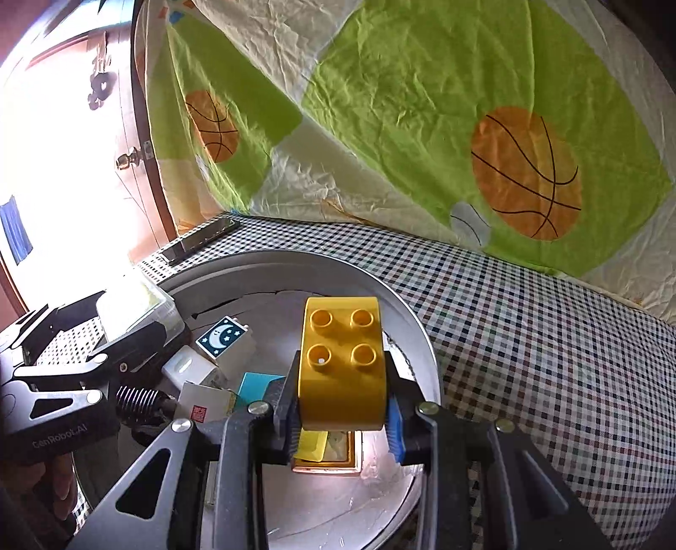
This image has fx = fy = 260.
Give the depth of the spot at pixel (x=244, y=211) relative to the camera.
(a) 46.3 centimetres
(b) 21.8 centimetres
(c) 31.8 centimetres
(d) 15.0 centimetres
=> (a)
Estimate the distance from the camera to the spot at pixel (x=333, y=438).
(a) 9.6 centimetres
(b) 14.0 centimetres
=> (b)
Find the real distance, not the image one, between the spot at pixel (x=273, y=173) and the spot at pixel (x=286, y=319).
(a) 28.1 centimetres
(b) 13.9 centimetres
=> (a)
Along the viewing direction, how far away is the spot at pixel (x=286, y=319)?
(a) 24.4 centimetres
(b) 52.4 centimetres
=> (a)
